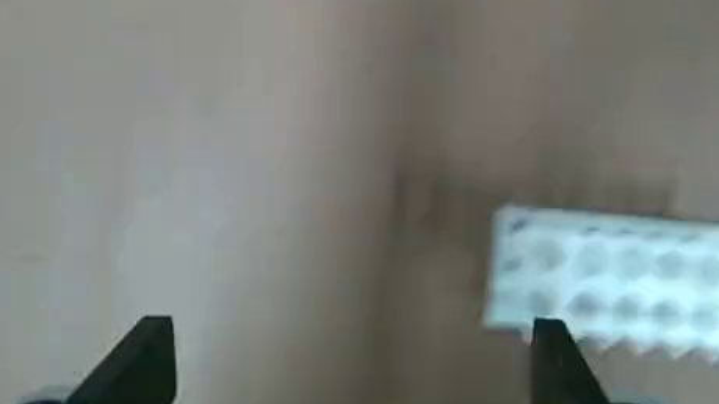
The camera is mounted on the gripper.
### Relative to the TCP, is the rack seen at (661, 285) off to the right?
Yes.

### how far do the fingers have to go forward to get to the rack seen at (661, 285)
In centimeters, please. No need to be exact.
Around 28 cm.

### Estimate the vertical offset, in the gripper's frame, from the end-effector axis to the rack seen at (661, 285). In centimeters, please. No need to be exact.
Down 10 cm.

